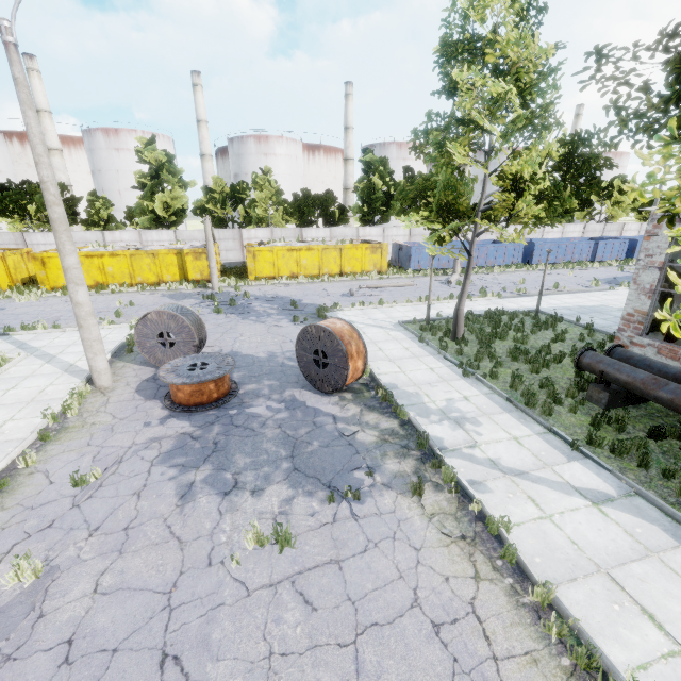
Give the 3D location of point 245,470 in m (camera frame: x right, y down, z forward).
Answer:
(-1.96, 2.68, 7.00)

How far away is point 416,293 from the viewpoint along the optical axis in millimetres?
22641

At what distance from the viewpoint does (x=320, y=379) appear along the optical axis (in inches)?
392

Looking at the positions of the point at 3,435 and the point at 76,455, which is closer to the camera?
the point at 76,455

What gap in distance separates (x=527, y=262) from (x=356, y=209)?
1901 cm

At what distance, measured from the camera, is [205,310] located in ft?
62.0

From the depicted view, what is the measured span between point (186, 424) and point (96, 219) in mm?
40358

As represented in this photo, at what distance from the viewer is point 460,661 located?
4000 mm

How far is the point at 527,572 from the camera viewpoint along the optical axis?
4914mm

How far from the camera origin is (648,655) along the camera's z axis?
4.04 meters

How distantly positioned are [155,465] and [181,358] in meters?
3.88

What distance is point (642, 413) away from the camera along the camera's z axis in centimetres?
891

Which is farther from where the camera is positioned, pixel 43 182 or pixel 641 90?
pixel 43 182

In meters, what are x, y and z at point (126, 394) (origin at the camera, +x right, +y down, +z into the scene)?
(-6.33, 1.59, 10.05)

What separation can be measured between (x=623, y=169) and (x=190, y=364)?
100688 mm

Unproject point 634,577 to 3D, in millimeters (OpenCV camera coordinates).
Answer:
(4222, 3398, 4887)

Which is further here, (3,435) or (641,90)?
(3,435)

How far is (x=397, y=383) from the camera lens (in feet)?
34.7

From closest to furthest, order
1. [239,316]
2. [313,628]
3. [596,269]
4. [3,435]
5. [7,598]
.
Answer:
[313,628] < [7,598] < [3,435] < [239,316] < [596,269]

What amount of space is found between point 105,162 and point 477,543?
67387mm

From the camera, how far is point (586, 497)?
628cm

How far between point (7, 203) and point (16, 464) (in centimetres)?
3283

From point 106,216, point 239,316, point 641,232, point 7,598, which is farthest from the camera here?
point 641,232
